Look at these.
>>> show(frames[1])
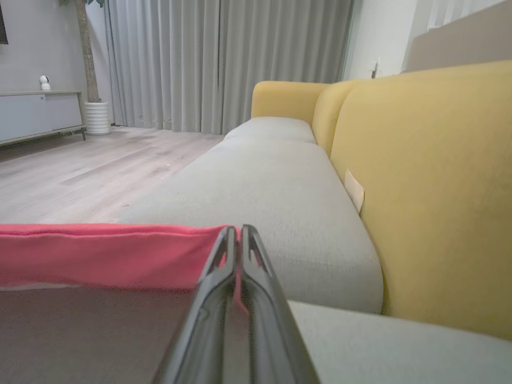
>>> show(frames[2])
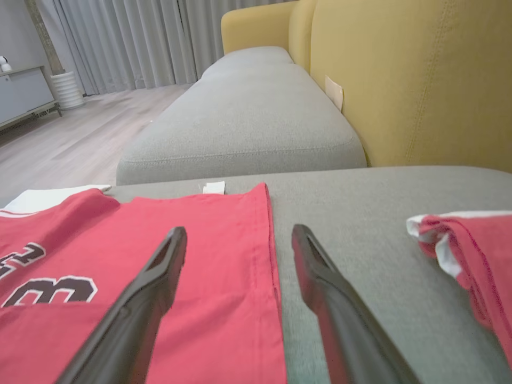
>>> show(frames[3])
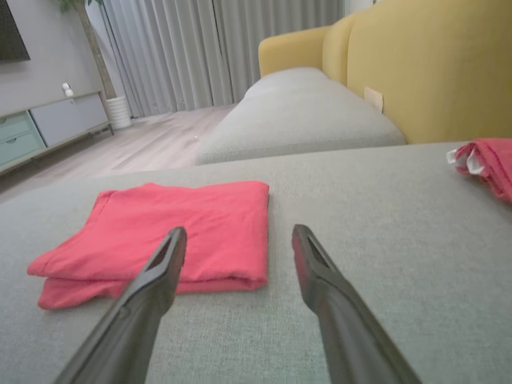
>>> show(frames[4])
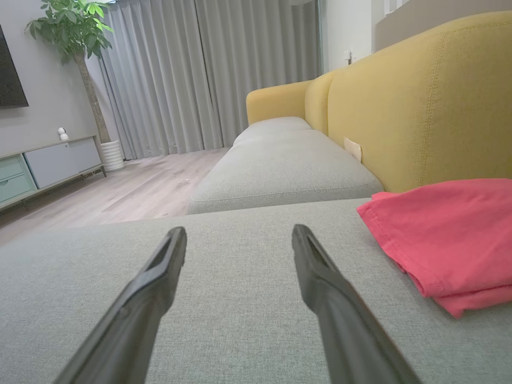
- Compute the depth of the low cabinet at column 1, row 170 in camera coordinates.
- 180.9 cm
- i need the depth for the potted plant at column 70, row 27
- 278.4 cm
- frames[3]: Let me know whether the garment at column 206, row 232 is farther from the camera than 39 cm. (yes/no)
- No
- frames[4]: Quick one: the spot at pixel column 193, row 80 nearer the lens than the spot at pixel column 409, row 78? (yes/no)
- No
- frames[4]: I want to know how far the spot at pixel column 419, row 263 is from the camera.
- 26.2 cm
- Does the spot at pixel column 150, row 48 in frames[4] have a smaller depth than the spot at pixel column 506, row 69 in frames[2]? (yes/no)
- No
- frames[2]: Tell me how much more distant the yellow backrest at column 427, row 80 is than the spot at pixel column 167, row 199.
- 10.9 cm
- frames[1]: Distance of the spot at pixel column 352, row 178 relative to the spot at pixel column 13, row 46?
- 312.6 cm
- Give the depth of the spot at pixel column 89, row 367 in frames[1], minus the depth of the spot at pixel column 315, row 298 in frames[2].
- 11.5 cm
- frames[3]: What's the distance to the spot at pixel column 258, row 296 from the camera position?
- 20.3 cm
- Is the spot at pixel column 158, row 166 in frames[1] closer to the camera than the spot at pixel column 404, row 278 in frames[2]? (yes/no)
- No
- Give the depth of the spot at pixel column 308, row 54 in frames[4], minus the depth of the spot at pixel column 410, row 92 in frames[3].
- 291.4 cm
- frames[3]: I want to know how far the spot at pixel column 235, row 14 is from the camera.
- 341.1 cm
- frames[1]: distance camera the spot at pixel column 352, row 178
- 84.7 cm
